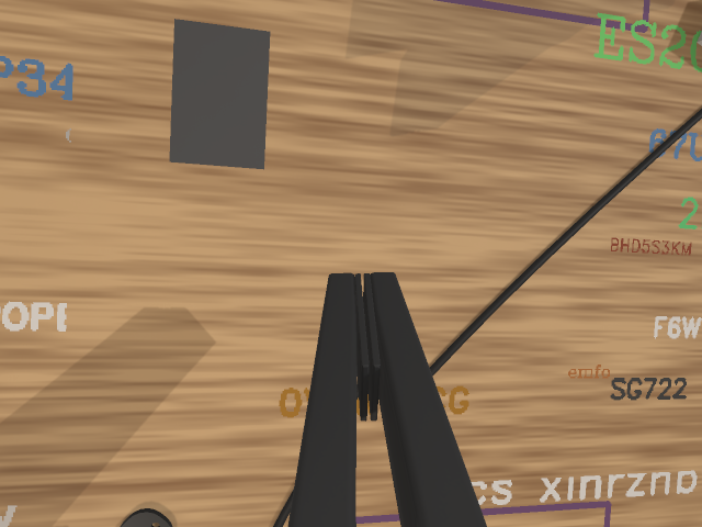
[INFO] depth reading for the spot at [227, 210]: 24.1 cm.
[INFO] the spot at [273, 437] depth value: 25.1 cm.
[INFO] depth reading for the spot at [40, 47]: 21.9 cm.
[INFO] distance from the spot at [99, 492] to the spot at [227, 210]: 14.1 cm.
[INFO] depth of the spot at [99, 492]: 23.5 cm.
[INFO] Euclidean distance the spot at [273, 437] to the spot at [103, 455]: 7.7 cm.
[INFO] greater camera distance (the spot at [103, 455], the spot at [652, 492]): The spot at [652, 492].
